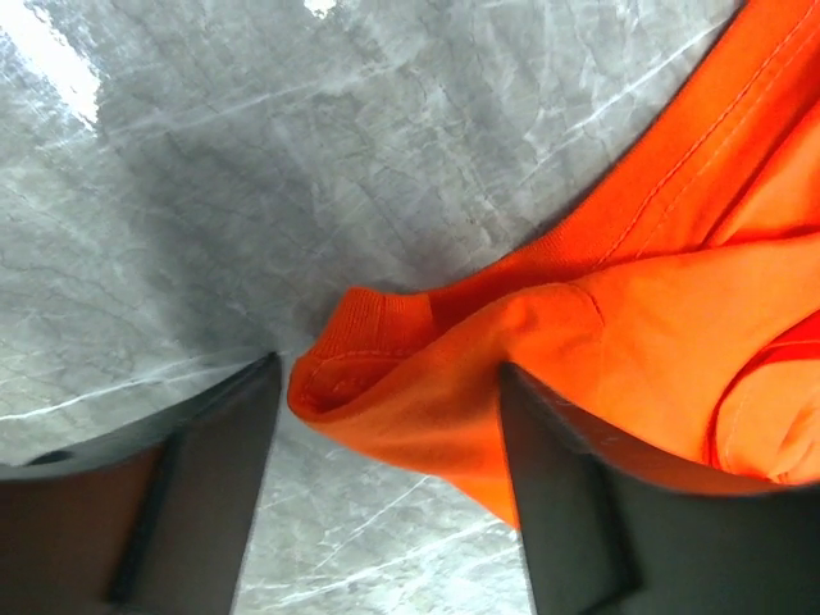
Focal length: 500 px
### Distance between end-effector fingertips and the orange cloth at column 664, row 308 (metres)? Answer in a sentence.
From the end effector fingertips to the orange cloth it is 0.09 m.

